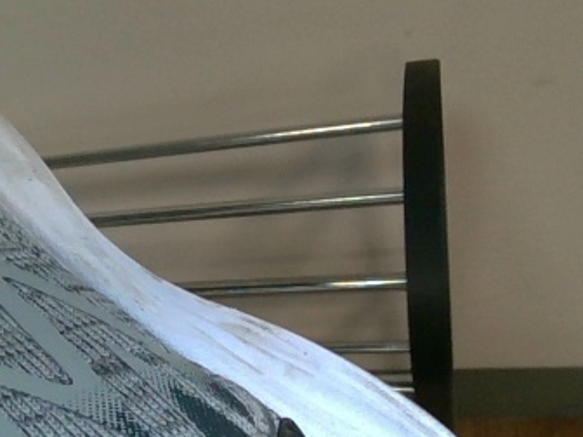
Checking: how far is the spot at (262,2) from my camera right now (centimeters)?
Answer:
Somewhere near 39.2 cm.
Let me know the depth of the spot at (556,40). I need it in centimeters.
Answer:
42.3 cm.
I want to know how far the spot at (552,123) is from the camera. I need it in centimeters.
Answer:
Close to 47.0 cm.
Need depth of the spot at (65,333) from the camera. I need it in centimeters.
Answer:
The camera is 9.0 cm from the spot at (65,333).
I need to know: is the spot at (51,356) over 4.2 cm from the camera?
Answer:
Yes.
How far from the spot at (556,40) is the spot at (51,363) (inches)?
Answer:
roughly 15.8 in
